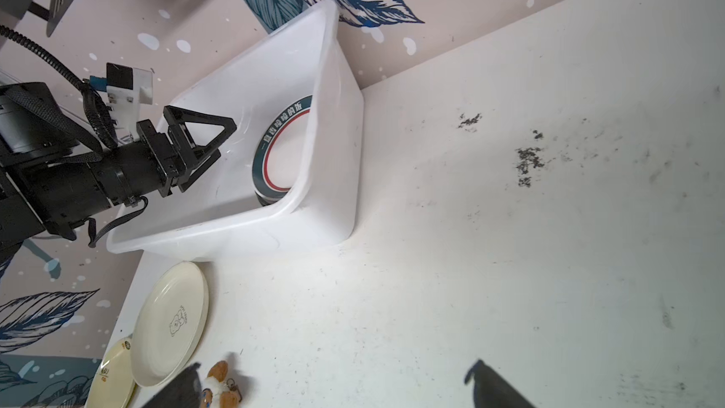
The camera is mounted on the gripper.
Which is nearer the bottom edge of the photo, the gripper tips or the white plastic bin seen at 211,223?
the gripper tips
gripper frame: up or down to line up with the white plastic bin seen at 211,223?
down
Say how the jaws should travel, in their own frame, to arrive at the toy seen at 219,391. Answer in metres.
0.152 m to the left, 0.268 m down, 0.174 m forward
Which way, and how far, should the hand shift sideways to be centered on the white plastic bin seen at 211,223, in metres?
0.140 m to the left
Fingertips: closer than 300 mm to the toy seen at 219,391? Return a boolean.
false
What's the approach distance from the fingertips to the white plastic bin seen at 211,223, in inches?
~8.8 in
